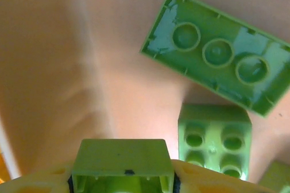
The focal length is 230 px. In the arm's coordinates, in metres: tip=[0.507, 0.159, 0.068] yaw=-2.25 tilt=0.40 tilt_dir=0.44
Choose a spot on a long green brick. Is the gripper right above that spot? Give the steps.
Long green brick: at (223, 52)
Spot straight below the gripper: (123, 170)
Gap right in the picture ≈ 0.034 m
Gap up in the picture ≈ 0.045 m
Picture right, in the arm's axes = (cos(yaw), sin(yaw)) = (cos(-2.25), sin(-2.25)) = (-0.628, -0.778)
Picture up, in the arm's axes = (-sin(yaw), cos(yaw)) = (0.778, -0.628)
Move = gap right × picture right + gap up × picture up = 0.034 × (-0.628, -0.778) + 0.045 × (0.778, -0.628) = (0.014, -0.055) m
Target = tip + move = (0.507, 0.159) + (0.014, -0.055) = (0.521, 0.104) m
Distance to move = √(0.014² + (-0.055)²) = 0.057 m
Lined up (within 0.02 m)? 0.057 ≥ 0.02, so no
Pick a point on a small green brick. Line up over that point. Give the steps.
Small green brick: at (123, 167)
Spot straight below the gripper: (123, 170)
Gap right in the picture ≈ 0.005 m
Gap up in the picture ≈ 0.012 m
Picture right, in the arm's axes = (cos(yaw), sin(yaw)) = (cos(-2.25), sin(-2.25)) = (-0.628, -0.778)
Picture up, in the arm's axes = (-sin(yaw), cos(yaw)) = (0.778, -0.628)
Move = gap right × picture right + gap up × picture up = 0.005 × (-0.628, -0.778) + 0.012 × (0.778, -0.628) = (0.006, -0.011) m
Target = tip + move = (0.507, 0.159) + (0.006, -0.011) = (0.513, 0.148) m
Distance to move = √(0.006² + (-0.011)²) = 0.013 m
Already lined up (within 0.02 m)? 0.013 < 0.02, so yes
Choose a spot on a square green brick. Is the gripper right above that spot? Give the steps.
Square green brick: at (214, 139)
Spot straight below the gripper: (123, 170)
Gap right in the picture ≈ 0.035 m
Gap up in the picture ≈ 0.006 m
Picture right, in the arm's axes = (cos(yaw), sin(yaw)) = (cos(-2.25), sin(-2.25)) = (-0.628, -0.778)
Picture up, in the arm's axes = (-sin(yaw), cos(yaw)) = (0.778, -0.628)
Move = gap right × picture right + gap up × picture up = 0.035 × (-0.628, -0.778) + 0.006 × (0.778, -0.628) = (-0.017, -0.031) m
Target = tip + move = (0.507, 0.159) + (-0.017, -0.031) = (0.490, 0.128) m
Distance to move = √((-0.017)² + (-0.031)²) = 0.035 m
Lined up (within 0.02 m)? 0.035 ≥ 0.02, so no
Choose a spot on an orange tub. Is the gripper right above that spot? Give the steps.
Orange tub: at (34, 33)
Spot straight below the gripper: (123, 170)
Gap right in the picture ≈ -0.049 m
Gap up in the picture ≈ 0.054 m
Picture right, in the arm's axes = (cos(yaw), sin(yaw)) = (cos(-2.25), sin(-2.25)) = (-0.628, -0.778)
Picture up, in the arm's axes = (-sin(yaw), cos(yaw)) = (0.778, -0.628)
Move = gap right × picture right + gap up × picture up = -0.049 × (-0.628, -0.778) + 0.054 × (0.778, -0.628) = (0.073, 0.004) m
Target = tip + move = (0.507, 0.159) + (0.073, 0.004) = (0.580, 0.163) m
Distance to move = √(0.073² + 0.004²) = 0.073 m
Lined up (within 0.02 m)? 0.073 ≥ 0.02, so no
